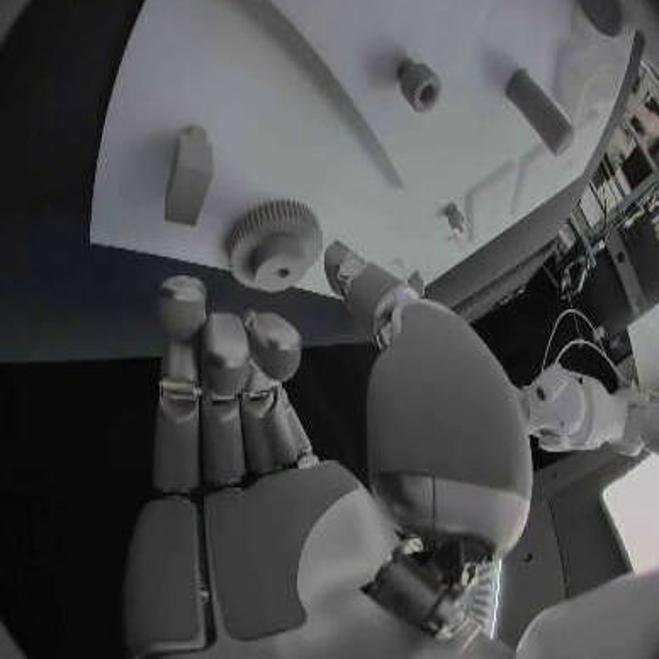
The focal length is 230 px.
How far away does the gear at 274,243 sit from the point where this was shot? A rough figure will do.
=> It's about 12 centimetres away.
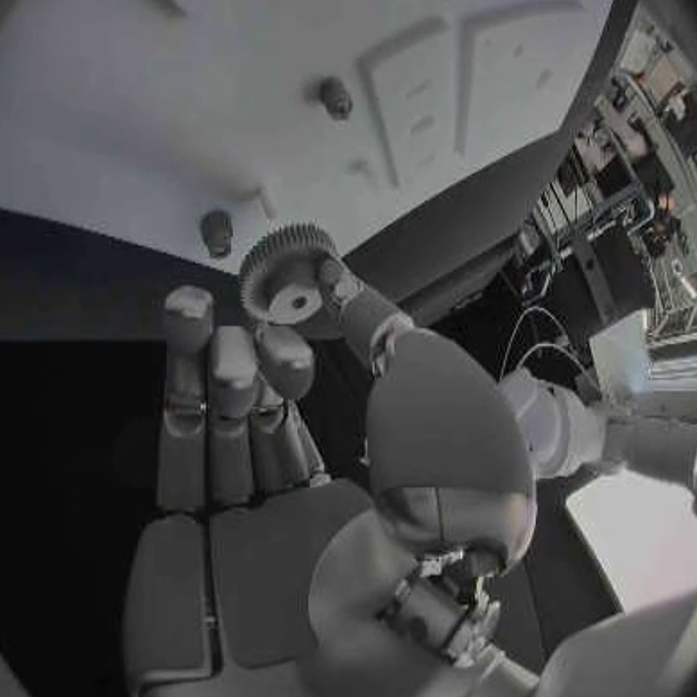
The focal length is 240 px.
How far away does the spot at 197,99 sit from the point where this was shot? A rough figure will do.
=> It's about 7 centimetres away.
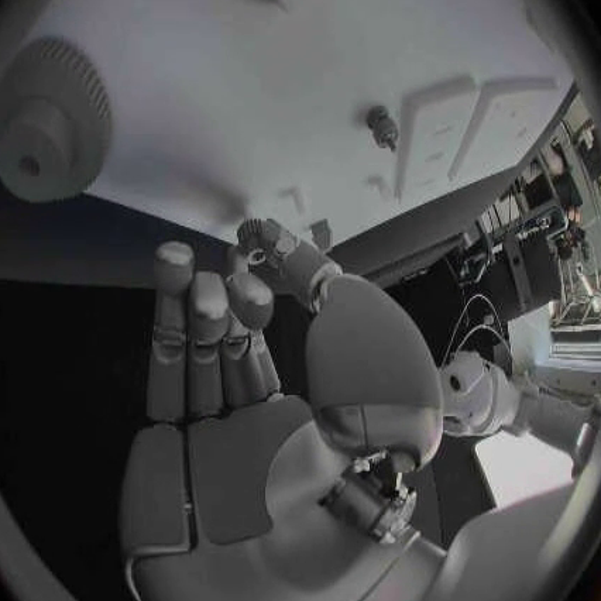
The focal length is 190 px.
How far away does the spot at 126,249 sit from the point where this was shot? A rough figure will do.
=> It's about 11 centimetres away.
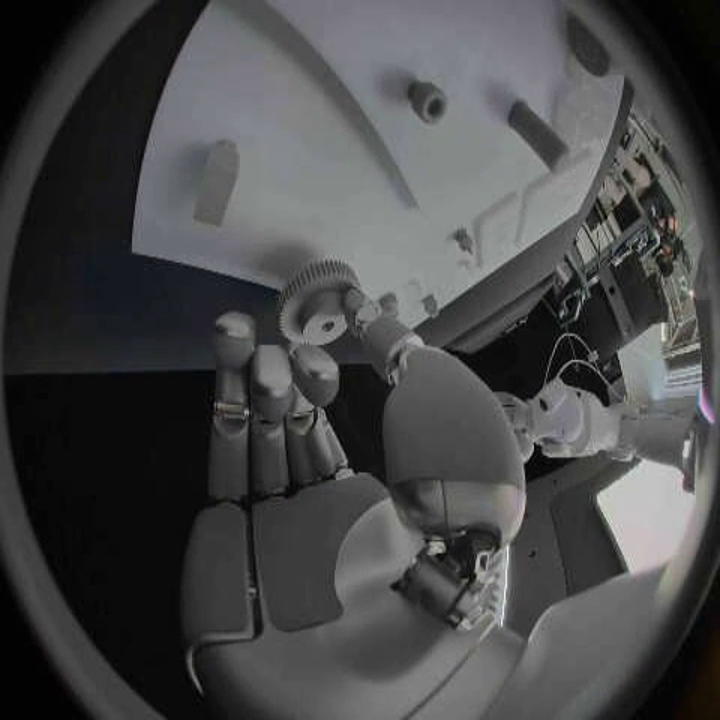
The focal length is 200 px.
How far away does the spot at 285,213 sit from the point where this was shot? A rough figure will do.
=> It's about 10 centimetres away.
